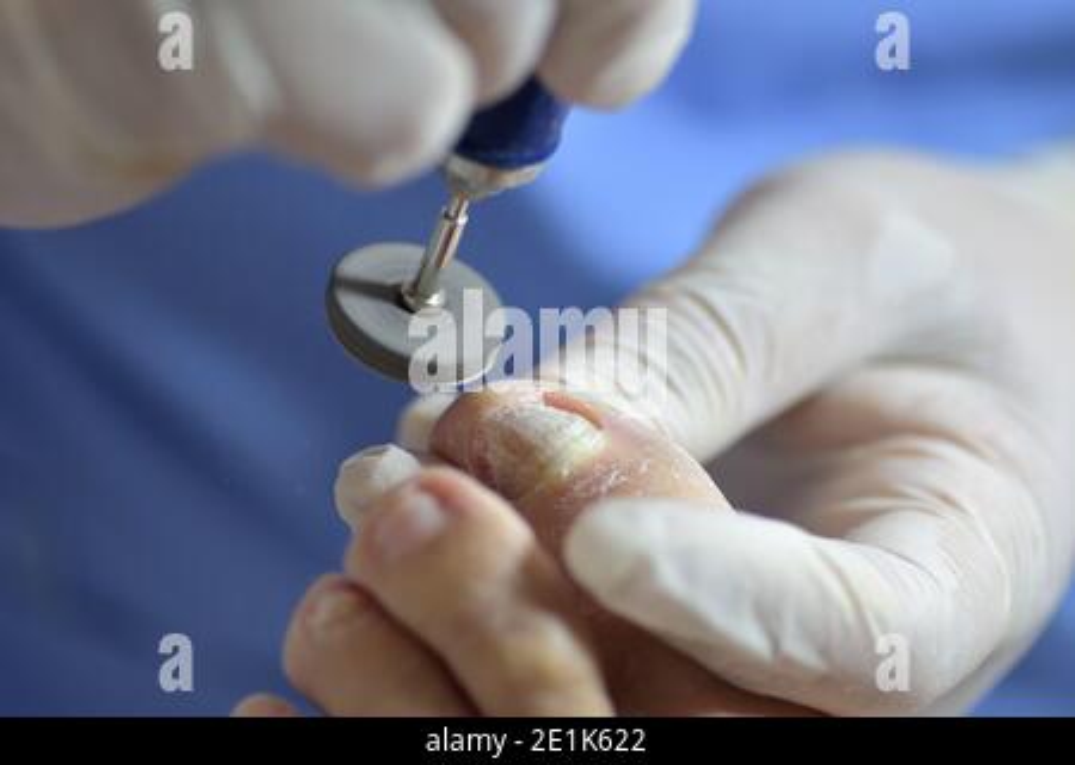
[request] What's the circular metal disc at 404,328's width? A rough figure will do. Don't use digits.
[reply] two centimetres
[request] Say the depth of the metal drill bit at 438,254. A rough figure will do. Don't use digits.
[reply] twenty-nine centimetres
